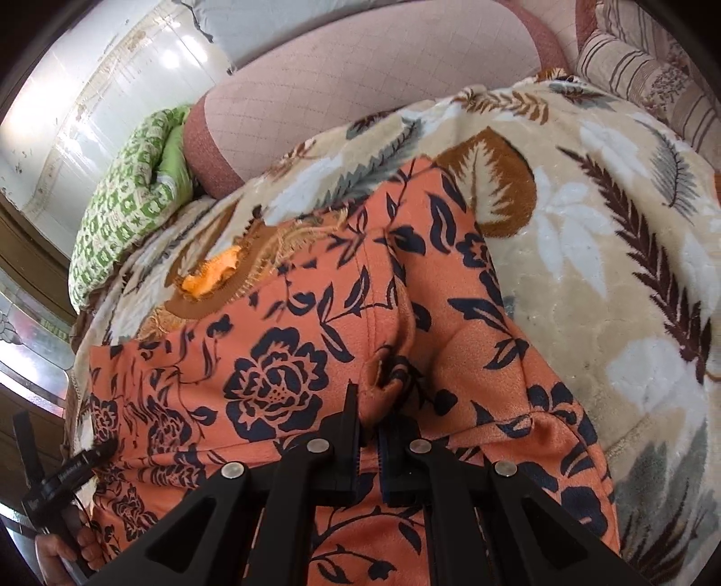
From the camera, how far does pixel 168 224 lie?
0.405 m

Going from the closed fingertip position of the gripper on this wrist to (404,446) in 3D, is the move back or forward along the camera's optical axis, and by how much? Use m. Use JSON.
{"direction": "back", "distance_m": 0.051}

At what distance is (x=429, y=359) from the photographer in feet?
0.409

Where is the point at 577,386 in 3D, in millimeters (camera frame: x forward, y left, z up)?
(105, -106, -35)

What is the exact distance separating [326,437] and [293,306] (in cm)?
9.7

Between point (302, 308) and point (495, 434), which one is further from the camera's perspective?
point (302, 308)

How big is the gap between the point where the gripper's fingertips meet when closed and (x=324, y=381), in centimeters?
2.3

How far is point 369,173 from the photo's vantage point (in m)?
0.257

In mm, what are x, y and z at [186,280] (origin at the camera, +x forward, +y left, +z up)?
(266, 205, 42)

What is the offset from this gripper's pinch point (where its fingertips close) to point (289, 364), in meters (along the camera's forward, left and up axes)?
(0.017, 0.043, 0.010)

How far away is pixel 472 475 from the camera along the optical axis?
0.216 feet

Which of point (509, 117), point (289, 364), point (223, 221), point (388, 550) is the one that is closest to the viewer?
point (388, 550)

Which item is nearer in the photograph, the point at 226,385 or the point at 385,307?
the point at 385,307

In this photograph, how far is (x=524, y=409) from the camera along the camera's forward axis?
3.79 inches

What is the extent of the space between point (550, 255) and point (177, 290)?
361 mm

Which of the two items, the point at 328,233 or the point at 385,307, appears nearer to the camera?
the point at 385,307

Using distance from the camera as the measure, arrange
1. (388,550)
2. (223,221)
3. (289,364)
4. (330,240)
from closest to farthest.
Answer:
1. (388,550)
2. (289,364)
3. (330,240)
4. (223,221)

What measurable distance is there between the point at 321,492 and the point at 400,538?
6.5cm

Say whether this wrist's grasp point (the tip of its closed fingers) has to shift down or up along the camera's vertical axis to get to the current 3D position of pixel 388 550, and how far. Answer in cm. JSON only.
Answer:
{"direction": "down", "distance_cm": 7.0}

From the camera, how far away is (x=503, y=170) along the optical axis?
19.7cm

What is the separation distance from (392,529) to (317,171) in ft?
1.147

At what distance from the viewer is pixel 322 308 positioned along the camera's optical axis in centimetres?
15.0

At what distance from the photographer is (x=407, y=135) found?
10.72 inches

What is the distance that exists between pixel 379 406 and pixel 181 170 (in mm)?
570

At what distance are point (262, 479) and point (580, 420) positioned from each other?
124mm

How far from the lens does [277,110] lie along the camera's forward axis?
0.350m

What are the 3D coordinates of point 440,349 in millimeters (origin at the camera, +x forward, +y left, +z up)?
(125, -35, -15)
